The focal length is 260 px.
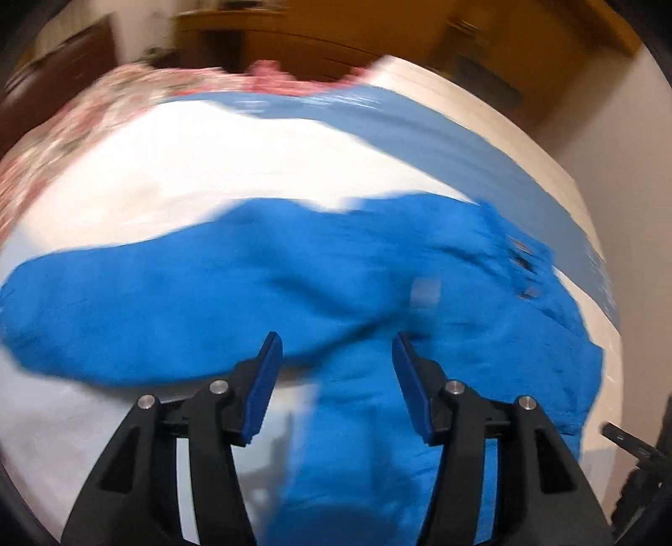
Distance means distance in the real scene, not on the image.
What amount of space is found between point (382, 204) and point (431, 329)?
13.1 cm

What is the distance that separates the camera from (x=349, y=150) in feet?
1.048

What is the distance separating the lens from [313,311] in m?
0.179

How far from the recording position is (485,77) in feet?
3.035

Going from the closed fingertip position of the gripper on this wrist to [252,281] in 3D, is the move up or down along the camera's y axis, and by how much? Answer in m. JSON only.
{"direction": "up", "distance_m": 0.030}

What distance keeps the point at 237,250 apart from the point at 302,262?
5.7 cm

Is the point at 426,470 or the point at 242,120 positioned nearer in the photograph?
the point at 426,470

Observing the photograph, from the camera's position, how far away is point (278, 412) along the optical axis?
0.574 feet

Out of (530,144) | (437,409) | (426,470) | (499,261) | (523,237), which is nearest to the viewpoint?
(437,409)

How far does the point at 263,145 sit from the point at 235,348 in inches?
10.10

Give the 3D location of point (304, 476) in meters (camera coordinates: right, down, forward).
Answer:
(-0.021, 0.131, 0.130)

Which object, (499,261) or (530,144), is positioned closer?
(499,261)

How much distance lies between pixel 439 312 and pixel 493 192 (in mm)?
299

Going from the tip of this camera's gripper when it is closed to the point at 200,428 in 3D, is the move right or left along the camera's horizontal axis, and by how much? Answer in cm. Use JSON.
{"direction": "left", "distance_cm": 3.8}

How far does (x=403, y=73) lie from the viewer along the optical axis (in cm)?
58.0

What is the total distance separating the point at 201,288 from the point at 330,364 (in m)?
0.115

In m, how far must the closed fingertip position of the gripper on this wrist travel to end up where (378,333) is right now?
0.072

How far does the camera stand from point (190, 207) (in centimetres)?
23.6

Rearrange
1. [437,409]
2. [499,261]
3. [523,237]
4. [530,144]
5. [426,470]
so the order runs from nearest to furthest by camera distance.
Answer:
[437,409] < [426,470] < [499,261] < [523,237] < [530,144]

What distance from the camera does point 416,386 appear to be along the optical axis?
0.081m

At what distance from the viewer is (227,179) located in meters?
0.261

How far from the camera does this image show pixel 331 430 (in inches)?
5.97

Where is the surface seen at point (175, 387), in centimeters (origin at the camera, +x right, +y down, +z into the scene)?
(-12.3, 8.5, 15.5)

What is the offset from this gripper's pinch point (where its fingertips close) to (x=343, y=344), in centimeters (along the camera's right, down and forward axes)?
(0.5, 1.5, 5.3)

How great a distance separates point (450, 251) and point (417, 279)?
6.5 cm

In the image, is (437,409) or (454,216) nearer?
(437,409)

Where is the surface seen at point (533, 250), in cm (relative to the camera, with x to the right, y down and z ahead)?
(30.6, -3.9, 31.8)
